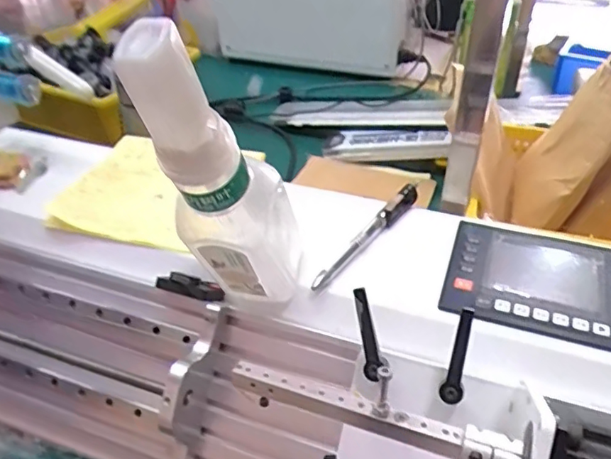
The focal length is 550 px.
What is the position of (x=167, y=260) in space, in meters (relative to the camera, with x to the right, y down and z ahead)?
(-0.113, 0.025, 0.451)

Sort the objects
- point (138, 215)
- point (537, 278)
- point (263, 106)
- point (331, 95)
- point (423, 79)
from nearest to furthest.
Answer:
point (537, 278) < point (138, 215) < point (423, 79) < point (263, 106) < point (331, 95)

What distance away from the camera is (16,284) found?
1.667ft

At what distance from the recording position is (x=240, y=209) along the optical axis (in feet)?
0.991

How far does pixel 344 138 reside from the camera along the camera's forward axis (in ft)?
2.958

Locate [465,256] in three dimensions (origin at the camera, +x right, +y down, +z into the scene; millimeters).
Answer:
(117, 20, 405)

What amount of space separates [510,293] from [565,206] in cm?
21.2

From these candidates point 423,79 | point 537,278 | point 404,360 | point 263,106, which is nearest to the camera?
point 404,360

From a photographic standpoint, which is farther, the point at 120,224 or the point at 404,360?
the point at 120,224

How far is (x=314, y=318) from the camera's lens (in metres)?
0.396

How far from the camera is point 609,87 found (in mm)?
496

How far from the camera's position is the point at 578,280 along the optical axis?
0.377 meters

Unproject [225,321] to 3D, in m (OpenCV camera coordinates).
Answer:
(-0.057, 0.065, 0.391)

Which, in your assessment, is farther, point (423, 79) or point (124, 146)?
point (423, 79)

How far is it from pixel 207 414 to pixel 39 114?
614 millimetres

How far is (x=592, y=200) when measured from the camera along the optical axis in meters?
0.536

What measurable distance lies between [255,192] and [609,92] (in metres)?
0.378

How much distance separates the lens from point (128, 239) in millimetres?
490

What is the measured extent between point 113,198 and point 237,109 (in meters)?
0.788

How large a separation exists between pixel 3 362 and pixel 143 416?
162 mm

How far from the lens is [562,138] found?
21.27 inches

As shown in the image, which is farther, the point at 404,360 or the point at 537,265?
the point at 537,265
